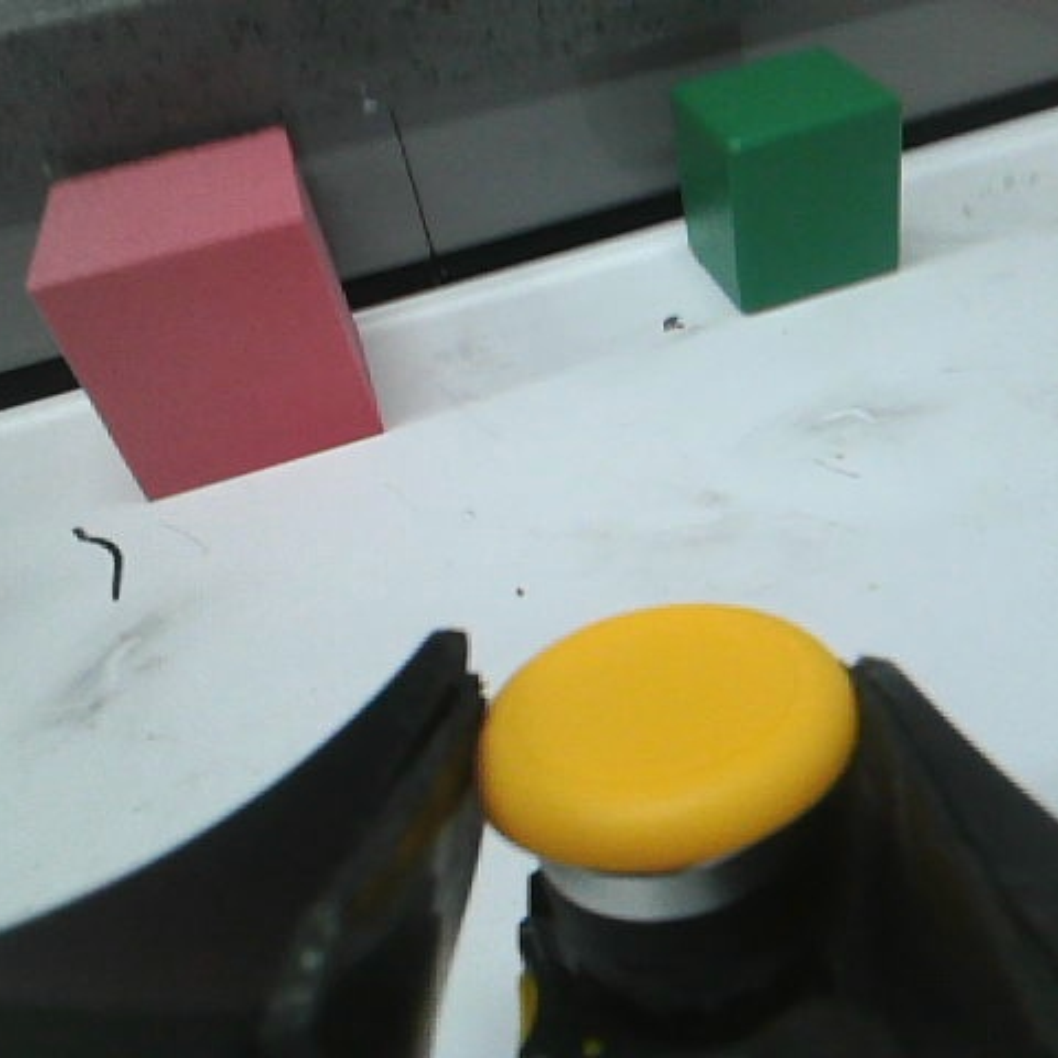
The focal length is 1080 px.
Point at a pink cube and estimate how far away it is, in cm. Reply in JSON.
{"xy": [181, 281], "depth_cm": 23.8}
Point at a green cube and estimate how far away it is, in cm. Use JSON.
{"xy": [790, 137], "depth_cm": 27.4}
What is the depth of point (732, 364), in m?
0.284
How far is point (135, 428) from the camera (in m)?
0.255
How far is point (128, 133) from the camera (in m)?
0.283
